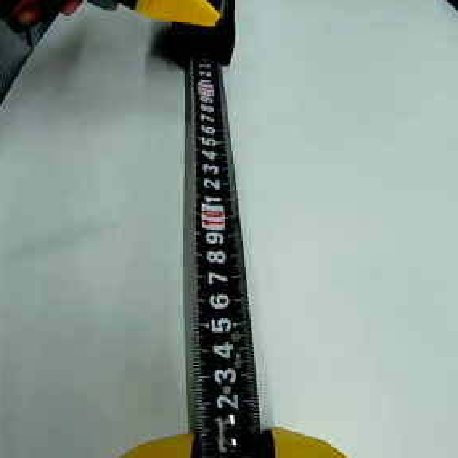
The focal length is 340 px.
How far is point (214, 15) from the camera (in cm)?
16.5
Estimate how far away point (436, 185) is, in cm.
17.1
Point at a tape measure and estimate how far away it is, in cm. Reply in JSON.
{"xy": [225, 405], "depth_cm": 10.8}
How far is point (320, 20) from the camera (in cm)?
25.1
